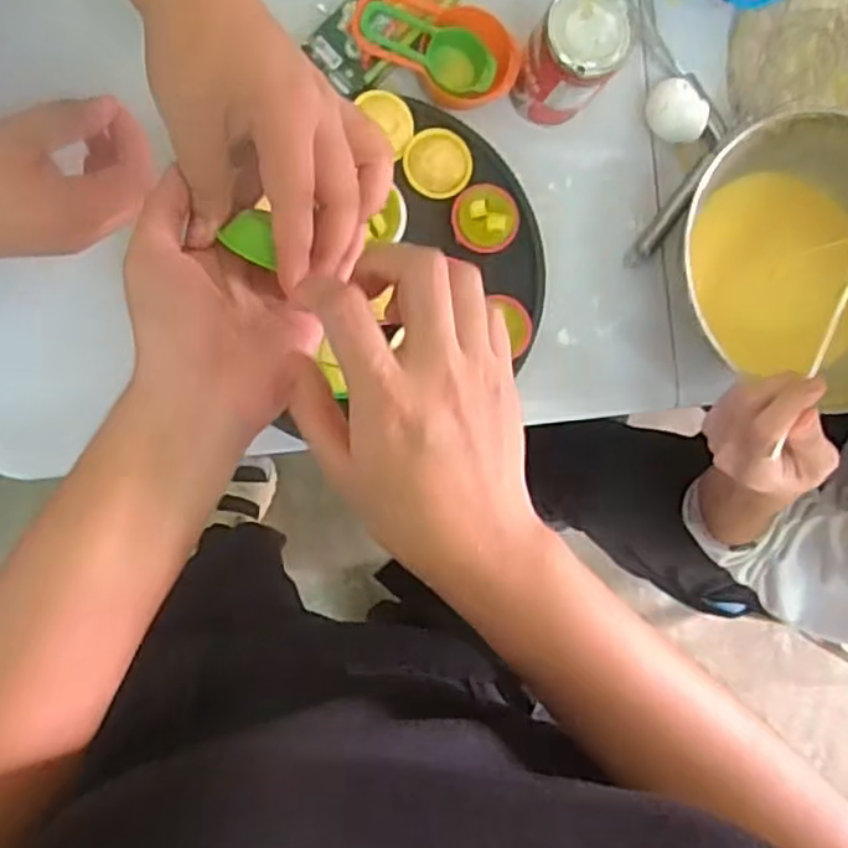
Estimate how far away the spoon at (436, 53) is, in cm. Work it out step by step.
Opposite edges: (366, 3), (492, 85)
True size parallel to the image plane: about 12.5 cm
Apparent size = sqrt((492 - 366)^2 + (85 - 3)^2) = 150 px
Focal length: about 800 px
Distance = focal length * true size / apparent size = 800 * 12.5 / 150 = 66.7 cm
